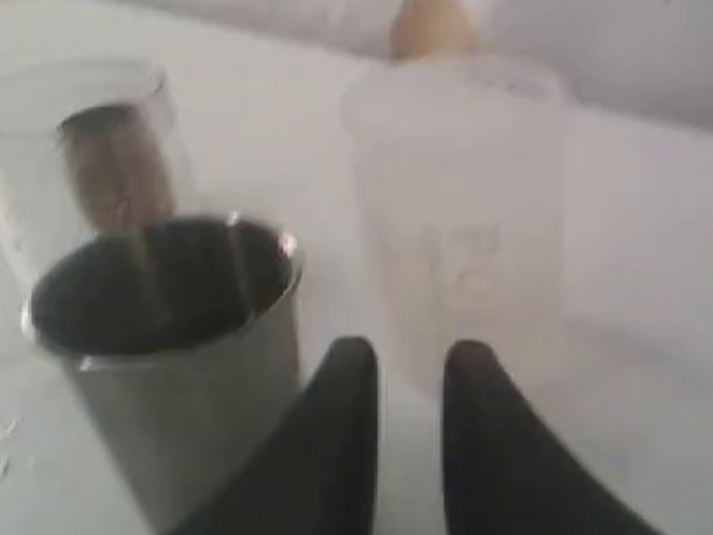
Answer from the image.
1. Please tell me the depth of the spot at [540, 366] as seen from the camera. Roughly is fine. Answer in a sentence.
The depth is 40 centimetres.
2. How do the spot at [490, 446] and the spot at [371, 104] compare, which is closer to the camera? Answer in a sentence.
It looks like the spot at [490, 446] is nearer.
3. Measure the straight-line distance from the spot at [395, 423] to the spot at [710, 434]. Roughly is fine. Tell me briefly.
~13 centimetres
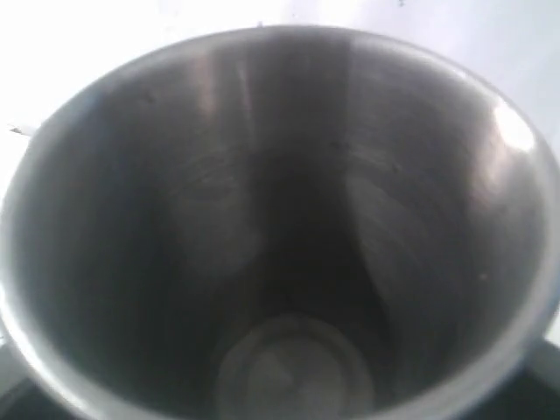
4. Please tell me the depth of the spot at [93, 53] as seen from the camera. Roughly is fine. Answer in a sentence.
The depth is 67 centimetres.
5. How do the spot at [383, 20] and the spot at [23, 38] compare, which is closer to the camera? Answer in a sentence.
It looks like the spot at [383, 20] is nearer.
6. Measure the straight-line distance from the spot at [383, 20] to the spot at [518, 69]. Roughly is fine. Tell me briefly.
~14 centimetres
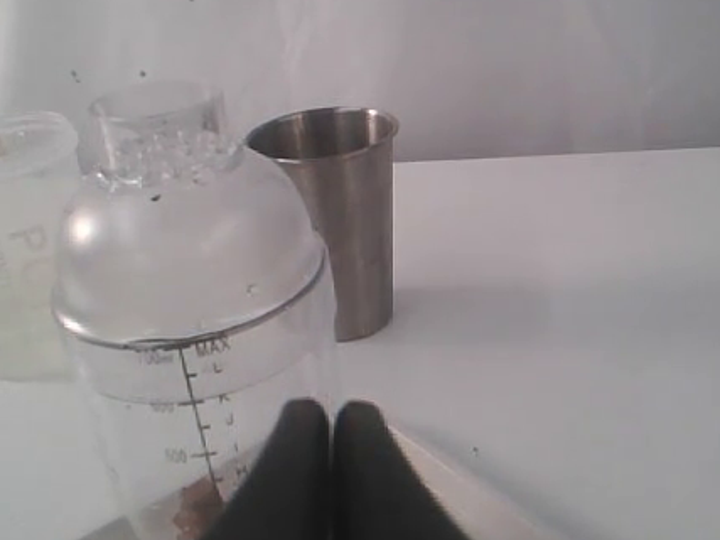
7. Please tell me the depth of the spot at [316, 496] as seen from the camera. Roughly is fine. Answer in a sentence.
The depth is 9 centimetres.
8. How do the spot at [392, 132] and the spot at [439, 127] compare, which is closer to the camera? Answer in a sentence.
It looks like the spot at [392, 132] is nearer.
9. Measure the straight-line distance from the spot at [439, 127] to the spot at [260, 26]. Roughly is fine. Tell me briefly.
~19 centimetres
